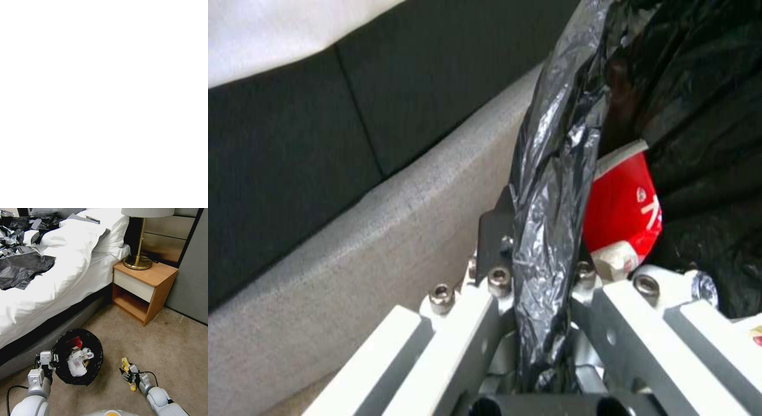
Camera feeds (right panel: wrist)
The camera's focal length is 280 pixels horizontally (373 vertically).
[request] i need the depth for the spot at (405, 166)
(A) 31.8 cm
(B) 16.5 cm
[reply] (A)
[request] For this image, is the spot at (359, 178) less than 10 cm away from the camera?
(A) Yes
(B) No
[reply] (B)
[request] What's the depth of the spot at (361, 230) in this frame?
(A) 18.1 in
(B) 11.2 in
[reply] (B)
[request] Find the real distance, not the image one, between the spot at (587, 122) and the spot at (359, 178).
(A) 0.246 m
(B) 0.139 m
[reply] (A)
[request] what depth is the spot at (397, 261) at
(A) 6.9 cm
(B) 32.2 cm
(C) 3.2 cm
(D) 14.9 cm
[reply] (B)
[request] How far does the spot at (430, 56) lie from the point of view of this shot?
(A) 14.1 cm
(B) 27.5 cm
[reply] (B)
